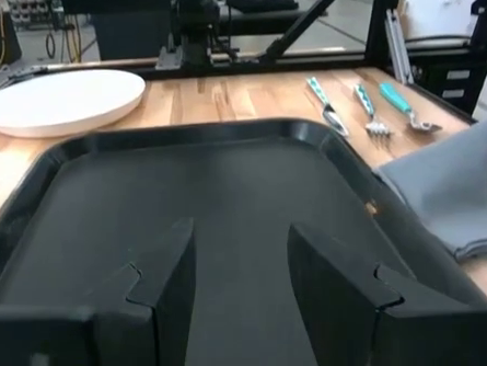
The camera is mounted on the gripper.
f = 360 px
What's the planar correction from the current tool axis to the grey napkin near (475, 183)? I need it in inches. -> right by 8.8 inches, then down by 2.4 inches
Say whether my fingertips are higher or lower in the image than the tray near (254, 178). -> lower
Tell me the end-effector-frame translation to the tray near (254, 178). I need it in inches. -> right by 1.4 inches, then down by 3.1 inches, then forward by 10.1 inches
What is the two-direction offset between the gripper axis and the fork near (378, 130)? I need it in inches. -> right by 8.4 inches, then down by 2.1 inches
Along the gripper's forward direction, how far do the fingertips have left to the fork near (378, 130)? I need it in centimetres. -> 36.5 centimetres
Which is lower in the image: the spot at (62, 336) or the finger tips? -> the spot at (62, 336)
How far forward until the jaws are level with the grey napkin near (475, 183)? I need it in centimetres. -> 19.3 centimetres
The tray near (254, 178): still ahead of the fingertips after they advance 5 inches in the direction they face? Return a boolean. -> true
